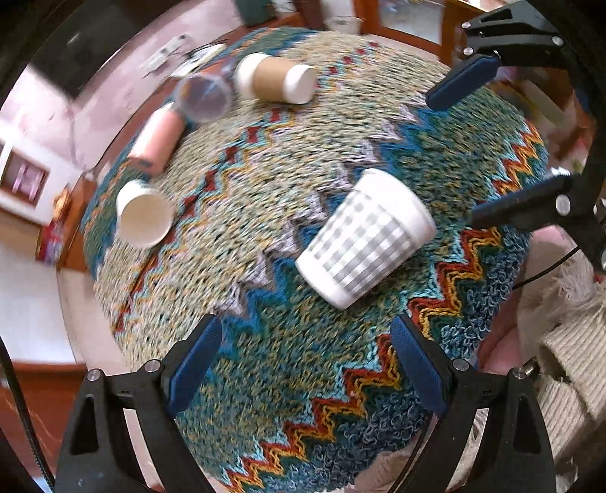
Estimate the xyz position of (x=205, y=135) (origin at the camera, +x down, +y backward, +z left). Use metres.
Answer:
(-0.173, -0.289, 0.146)

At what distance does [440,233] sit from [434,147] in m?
0.098

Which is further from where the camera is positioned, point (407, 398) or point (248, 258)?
point (248, 258)

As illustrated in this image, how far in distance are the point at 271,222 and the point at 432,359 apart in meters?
0.190

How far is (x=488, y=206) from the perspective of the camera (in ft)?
0.242

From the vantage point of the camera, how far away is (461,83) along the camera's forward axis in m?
0.082

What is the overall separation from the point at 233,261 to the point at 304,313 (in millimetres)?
90

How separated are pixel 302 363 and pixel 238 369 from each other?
0.218 ft

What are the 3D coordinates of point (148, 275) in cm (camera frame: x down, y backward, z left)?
(2.9, -25.9, 20.6)

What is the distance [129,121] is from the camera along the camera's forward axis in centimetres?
101.7

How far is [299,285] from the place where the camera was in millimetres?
208

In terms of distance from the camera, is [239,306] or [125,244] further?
[125,244]

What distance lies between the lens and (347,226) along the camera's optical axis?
146mm

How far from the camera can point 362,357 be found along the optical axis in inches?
7.14

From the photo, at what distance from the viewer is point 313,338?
0.636 ft

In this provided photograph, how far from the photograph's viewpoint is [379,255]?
0.141 meters

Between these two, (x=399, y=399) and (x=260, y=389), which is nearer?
(x=399, y=399)

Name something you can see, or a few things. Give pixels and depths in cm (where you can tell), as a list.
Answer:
- shaggy zigzag cover (265, 235): 22.7 cm
- pink cup (157, 138): 25.7 cm
- white lid (249, 74): 21.9 cm
- grey-and-white checked paper cup (364, 239): 14.0 cm
- white paper cup (142, 218): 22.5 cm
- cream fringed cloth (561, 322)
